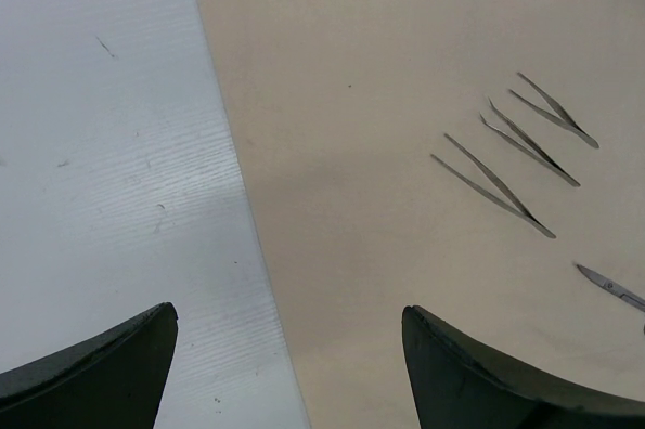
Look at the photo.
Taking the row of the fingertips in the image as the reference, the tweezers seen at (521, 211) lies above it.
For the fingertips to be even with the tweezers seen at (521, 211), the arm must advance 0.191 m.
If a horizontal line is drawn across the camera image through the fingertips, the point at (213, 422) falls below it.
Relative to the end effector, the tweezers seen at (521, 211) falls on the right.
